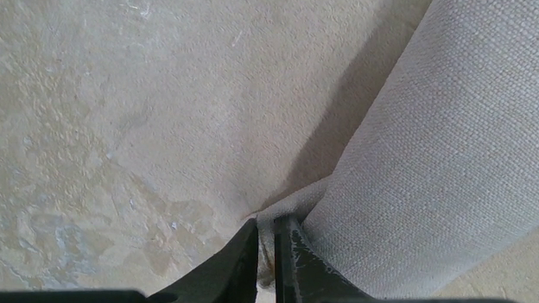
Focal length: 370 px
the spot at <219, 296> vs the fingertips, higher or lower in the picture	lower
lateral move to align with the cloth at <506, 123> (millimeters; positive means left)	-65
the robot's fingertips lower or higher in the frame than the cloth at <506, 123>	lower
